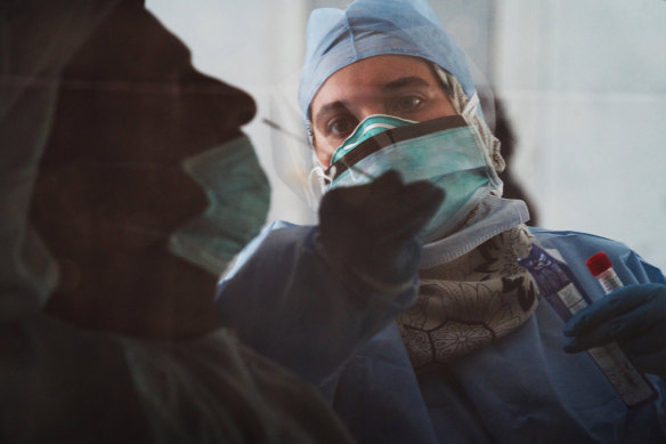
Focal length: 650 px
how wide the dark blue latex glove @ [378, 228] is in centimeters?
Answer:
Roughly 10.3 cm
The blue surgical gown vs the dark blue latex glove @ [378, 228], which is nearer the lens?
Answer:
The dark blue latex glove
